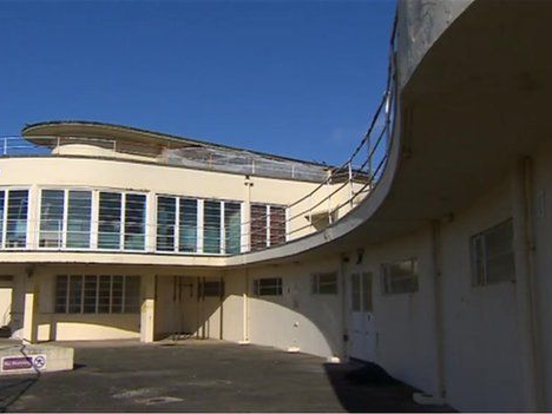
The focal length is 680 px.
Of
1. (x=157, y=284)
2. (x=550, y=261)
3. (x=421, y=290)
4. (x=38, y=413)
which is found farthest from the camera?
(x=157, y=284)

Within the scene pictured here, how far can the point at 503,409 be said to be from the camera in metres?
7.99

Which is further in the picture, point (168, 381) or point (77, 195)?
point (77, 195)

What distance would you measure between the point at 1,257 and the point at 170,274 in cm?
596

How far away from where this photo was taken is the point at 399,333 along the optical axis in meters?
13.1

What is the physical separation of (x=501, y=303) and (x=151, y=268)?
664 inches

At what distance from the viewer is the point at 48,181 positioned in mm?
22075

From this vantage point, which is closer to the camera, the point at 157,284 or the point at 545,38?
the point at 545,38

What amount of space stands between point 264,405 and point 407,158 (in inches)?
213

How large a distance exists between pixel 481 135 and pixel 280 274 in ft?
51.6

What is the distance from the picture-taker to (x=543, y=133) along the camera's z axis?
5.88 meters

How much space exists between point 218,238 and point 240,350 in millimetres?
5080

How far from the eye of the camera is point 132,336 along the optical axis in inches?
959

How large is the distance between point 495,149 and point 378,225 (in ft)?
17.4

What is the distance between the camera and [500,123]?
5.56 metres

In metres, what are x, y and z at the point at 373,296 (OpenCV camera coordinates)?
(2.14, 1.98, 15.01)

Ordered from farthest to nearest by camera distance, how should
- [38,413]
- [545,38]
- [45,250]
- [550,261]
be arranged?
[45,250], [38,413], [550,261], [545,38]

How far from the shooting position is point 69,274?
76.7 ft

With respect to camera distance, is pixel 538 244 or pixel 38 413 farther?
pixel 38 413

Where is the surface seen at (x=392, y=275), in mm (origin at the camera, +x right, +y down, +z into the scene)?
(2361, 1393, 13885)

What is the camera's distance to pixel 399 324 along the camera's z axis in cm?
1310

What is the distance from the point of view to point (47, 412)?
32.3ft

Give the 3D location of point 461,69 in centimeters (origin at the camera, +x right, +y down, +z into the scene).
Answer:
(114, -85, 420)
